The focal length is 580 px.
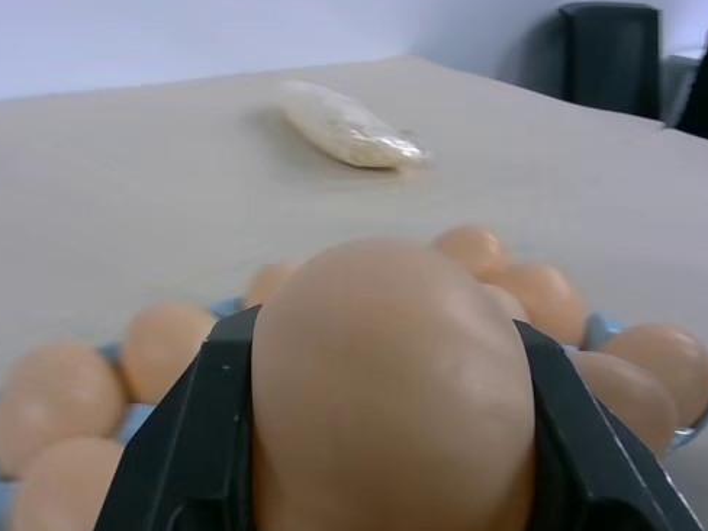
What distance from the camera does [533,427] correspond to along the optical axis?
2.65 inches

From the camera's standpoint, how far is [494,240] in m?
0.288

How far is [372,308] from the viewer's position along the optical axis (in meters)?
0.067

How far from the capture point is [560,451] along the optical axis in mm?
62

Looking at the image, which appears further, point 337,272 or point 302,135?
point 302,135

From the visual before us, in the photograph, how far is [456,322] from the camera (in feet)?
0.224

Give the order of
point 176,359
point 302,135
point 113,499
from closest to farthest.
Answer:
1. point 113,499
2. point 176,359
3. point 302,135

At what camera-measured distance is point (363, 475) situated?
0.061 m

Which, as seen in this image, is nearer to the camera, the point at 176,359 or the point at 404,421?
the point at 404,421

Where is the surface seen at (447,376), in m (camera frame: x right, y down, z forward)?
(0.010, 0.012, 0.064)

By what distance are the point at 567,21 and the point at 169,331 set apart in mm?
1016

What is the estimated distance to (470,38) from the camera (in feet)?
3.038

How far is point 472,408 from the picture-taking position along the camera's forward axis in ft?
0.208

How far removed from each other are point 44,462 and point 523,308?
0.613 ft

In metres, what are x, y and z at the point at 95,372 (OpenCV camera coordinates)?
(-0.084, 0.035, 0.179)

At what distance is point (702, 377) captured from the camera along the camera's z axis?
21.2cm

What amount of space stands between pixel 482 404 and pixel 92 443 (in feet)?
0.413

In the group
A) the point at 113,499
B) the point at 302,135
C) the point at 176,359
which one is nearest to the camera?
the point at 113,499

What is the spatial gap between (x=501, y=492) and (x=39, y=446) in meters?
0.154

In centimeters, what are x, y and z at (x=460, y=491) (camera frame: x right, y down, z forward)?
(1.2, 2.5, 6.1)

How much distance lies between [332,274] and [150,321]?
14.2 centimetres

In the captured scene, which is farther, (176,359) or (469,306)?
(176,359)
